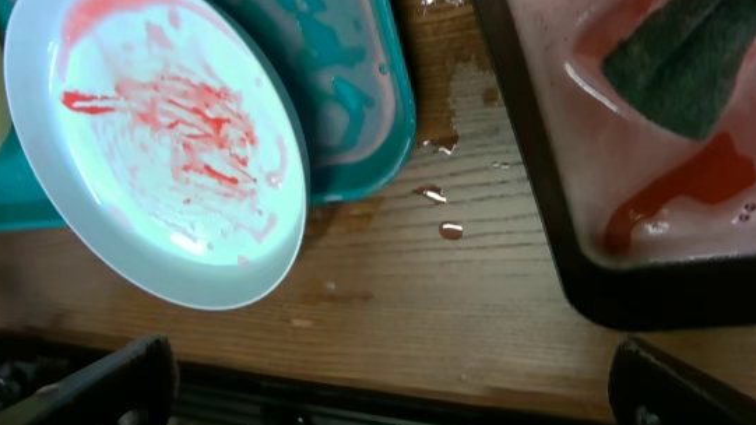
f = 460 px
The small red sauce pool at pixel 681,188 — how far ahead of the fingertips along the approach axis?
approximately 9.7 cm
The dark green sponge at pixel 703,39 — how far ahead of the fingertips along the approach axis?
approximately 7.3 cm
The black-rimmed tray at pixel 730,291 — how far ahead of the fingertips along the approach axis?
approximately 7.8 cm
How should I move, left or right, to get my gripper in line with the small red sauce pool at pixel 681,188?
right
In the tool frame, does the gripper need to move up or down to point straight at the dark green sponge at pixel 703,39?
up
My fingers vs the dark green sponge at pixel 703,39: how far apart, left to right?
9.5 cm to the right
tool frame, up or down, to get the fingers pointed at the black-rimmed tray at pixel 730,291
down
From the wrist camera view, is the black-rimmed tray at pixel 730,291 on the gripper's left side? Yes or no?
no
